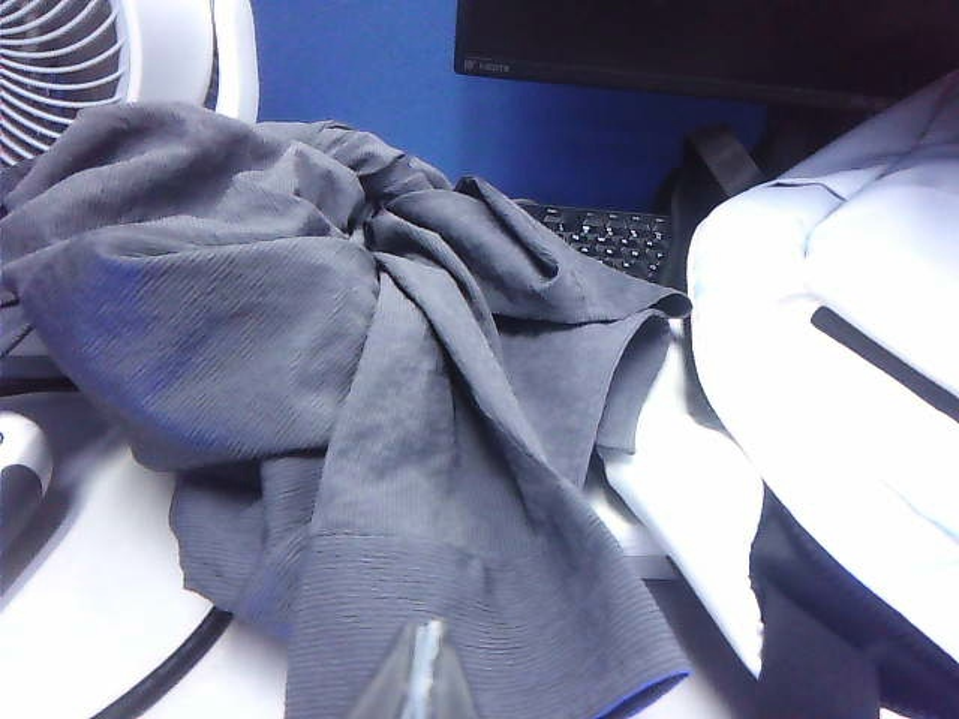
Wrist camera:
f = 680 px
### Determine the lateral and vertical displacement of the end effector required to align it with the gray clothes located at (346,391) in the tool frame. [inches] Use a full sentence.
The sideways and vertical offset from the gripper's axis to the gray clothes located at (346,391) is 1.9 in to the left and 2.2 in down.

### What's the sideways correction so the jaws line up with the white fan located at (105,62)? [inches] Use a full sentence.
The left-right offset of the white fan located at (105,62) with respect to the end effector is 7.5 in to the left.

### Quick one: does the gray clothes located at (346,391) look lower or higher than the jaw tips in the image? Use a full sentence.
In the image, the gray clothes located at (346,391) appears higher than the jaw tips.

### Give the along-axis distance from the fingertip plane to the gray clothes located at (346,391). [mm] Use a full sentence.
Depth-wise, along the approach, the gray clothes located at (346,391) lies in front of the fingers by 153 mm.

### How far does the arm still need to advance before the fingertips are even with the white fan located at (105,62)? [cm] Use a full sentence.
Counting only the direction the gripper points, the white fan located at (105,62) is ahead of the jaw tips by 31.3 cm.

